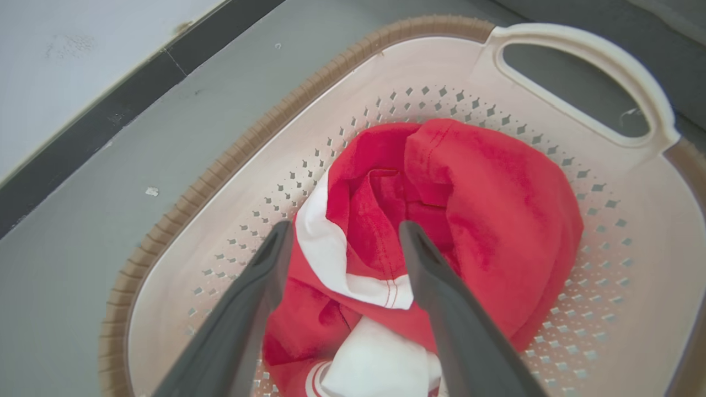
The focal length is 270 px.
**Estimate how far from the lens the spot at (212, 51) is.**
38.4 centimeters

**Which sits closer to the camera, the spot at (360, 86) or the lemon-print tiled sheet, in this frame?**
This photo doesn't show any lemon-print tiled sheet.

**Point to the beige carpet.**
No beige carpet in view, so I can't say.

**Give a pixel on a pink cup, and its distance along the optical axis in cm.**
The camera can't see the pink cup from here.

**The spot at (413, 41) to the spot at (83, 323), how far?**
42.3 centimeters

**is there a white handle here
True or false?**
true

**Give a pixel on the dark baseboard, and its distance along the optical axis in cm.**
(111, 119), 34.7 centimeters

